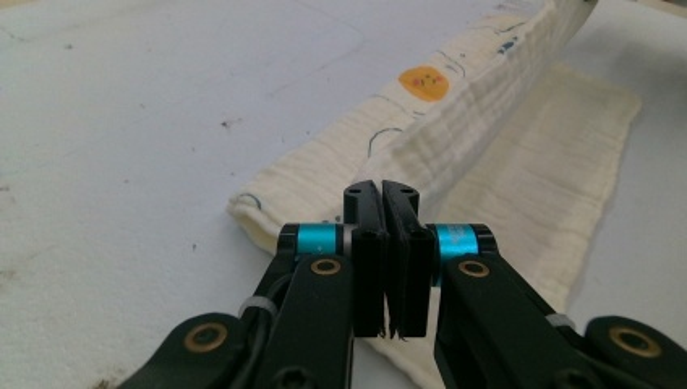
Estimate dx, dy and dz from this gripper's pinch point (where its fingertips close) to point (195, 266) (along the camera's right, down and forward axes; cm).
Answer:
(-7.7, 2.5, 4.5)

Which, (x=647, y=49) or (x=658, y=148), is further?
(x=647, y=49)

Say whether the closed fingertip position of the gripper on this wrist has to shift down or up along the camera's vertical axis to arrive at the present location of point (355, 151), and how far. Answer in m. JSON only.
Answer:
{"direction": "up", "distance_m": 0.034}

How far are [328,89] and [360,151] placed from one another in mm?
68

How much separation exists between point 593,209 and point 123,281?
248 mm

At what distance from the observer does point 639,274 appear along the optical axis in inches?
6.97

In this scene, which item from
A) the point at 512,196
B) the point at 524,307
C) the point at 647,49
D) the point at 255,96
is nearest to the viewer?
the point at 524,307

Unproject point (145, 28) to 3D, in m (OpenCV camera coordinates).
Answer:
(-0.168, -0.140, 0.294)

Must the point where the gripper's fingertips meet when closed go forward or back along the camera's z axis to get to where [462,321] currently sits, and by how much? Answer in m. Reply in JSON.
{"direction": "back", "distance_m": 0.049}

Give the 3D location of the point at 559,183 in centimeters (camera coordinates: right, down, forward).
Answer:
(13.2, -0.7, 21.4)

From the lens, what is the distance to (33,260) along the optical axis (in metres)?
0.154

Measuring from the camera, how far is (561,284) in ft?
0.555

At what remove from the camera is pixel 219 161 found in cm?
20.2

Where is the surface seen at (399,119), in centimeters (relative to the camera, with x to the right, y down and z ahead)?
(3.8, -5.1, 24.0)

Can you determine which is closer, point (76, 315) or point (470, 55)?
point (76, 315)

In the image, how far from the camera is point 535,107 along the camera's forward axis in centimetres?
26.4

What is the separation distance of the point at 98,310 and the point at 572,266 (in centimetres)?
21.9

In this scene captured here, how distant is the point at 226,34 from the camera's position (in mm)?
297

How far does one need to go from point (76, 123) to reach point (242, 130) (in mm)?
99

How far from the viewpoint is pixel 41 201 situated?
0.573 feet

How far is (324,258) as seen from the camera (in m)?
0.075

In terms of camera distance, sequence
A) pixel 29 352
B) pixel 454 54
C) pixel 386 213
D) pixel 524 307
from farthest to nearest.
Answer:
1. pixel 454 54
2. pixel 29 352
3. pixel 386 213
4. pixel 524 307

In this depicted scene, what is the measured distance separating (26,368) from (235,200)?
0.100 meters

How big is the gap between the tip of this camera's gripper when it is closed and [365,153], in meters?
0.106

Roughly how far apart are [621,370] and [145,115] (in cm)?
25.1

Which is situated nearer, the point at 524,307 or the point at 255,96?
the point at 524,307

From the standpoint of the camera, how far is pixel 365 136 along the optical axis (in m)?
0.224
